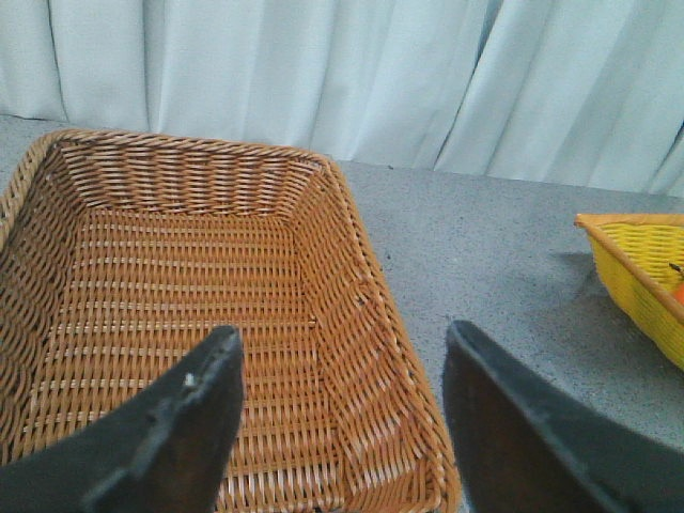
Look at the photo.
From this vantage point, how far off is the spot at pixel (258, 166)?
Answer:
approx. 456 millimeters
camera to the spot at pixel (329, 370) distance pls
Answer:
approx. 338 millimeters
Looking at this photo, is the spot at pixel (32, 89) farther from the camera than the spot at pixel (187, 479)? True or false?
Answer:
true
